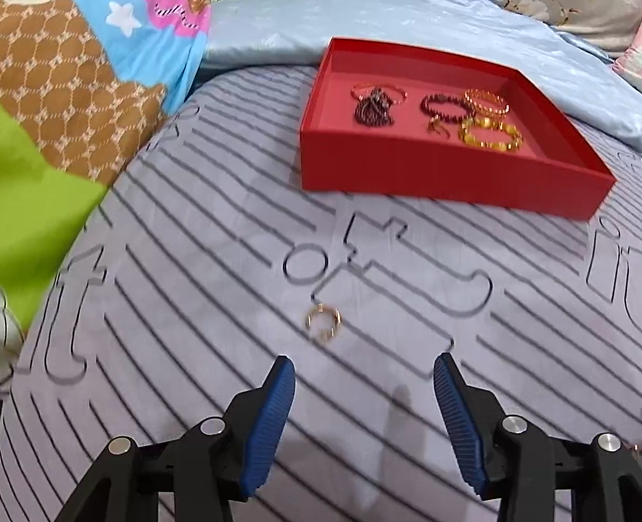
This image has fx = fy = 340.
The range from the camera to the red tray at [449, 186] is 209mm.
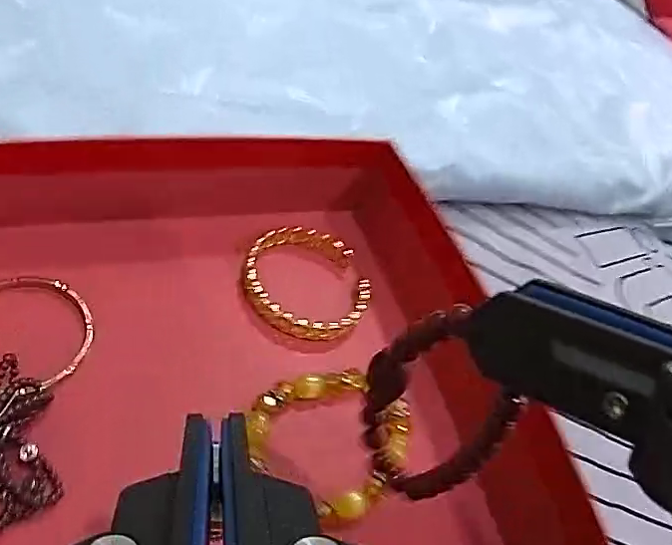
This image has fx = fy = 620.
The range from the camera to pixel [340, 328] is 263mm.
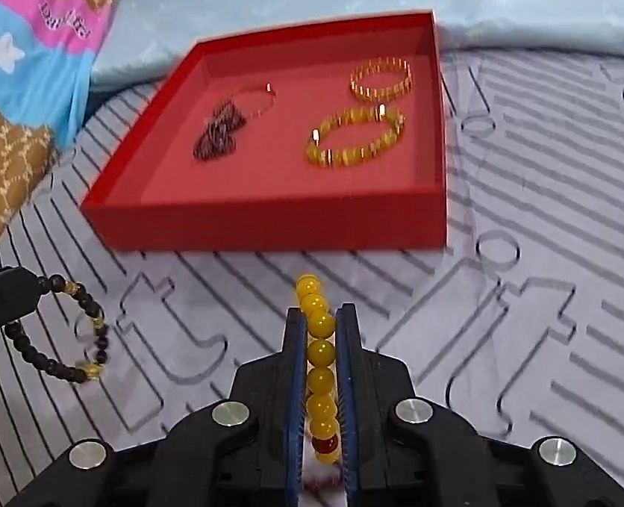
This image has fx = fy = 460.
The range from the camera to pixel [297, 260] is 280mm.
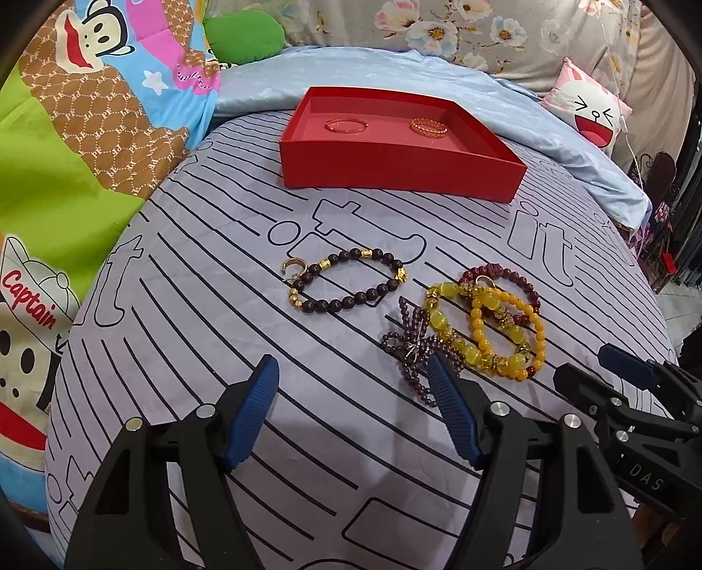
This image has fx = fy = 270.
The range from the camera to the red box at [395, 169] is 222mm.
